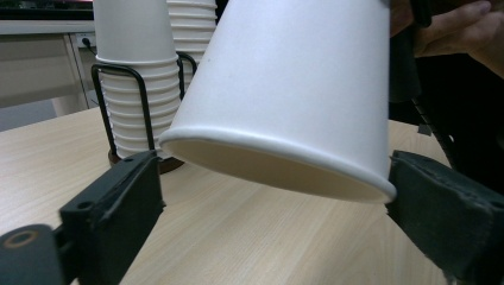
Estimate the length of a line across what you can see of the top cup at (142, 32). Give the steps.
Physical size ≈ 7.3 cm
Opposite edges: (95, 32), (170, 32)
Size in pixels = 170 - 95 = 75 px
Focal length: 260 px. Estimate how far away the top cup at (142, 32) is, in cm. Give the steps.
Depth = focal length · physical size / size in pixels = 260 · 7.3 / 75 = 25.3 cm
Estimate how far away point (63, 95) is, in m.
1.296
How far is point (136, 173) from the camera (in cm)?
8.0
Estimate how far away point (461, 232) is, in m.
0.062
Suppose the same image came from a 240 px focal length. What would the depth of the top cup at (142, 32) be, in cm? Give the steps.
Depth = focal length · physical size / size in pixels = 240 · 7.3 / 75 = 23.4 cm
